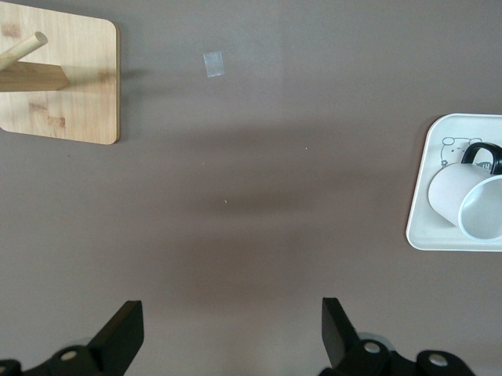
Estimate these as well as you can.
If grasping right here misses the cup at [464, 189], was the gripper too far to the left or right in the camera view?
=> left
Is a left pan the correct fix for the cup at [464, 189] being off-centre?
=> no
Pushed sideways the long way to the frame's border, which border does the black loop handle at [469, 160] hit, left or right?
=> left
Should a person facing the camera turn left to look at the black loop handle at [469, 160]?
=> yes
